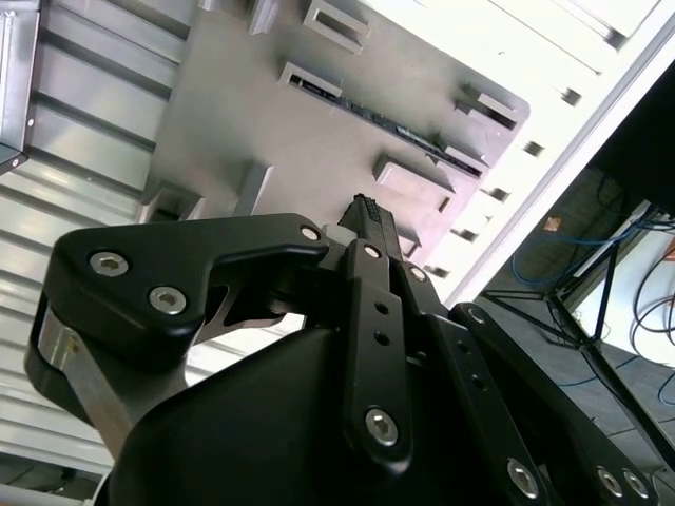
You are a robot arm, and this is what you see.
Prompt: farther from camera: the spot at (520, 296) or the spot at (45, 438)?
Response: spot at (520, 296)

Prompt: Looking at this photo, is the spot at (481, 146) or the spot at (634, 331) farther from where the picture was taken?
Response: spot at (634, 331)

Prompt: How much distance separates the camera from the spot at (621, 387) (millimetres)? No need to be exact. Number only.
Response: 1005

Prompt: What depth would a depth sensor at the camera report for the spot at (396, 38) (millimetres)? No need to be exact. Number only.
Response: 252

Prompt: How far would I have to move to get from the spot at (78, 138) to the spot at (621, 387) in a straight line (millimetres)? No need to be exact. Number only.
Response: 1203

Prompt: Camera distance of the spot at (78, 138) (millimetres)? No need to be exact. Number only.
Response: 284

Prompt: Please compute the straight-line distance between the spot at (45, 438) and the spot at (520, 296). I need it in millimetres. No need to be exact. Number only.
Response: 1256

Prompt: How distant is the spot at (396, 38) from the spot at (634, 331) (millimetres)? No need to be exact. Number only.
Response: 1494

